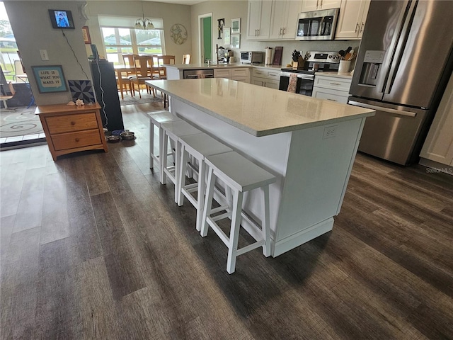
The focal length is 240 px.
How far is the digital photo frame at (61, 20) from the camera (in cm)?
273.2
